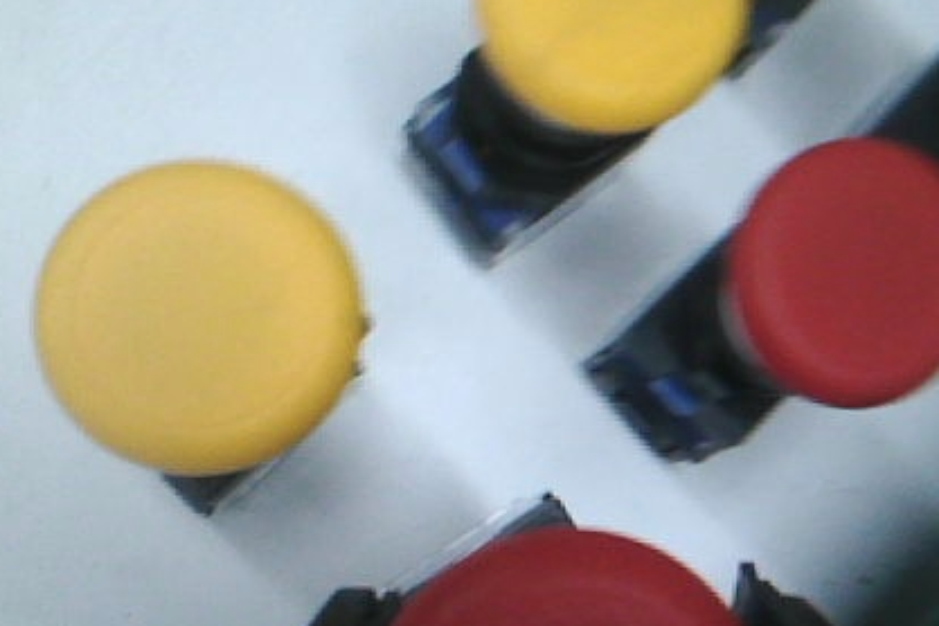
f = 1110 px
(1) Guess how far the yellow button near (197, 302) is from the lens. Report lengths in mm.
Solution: 140 mm.
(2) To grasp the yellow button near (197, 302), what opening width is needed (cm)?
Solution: 3.8 cm.
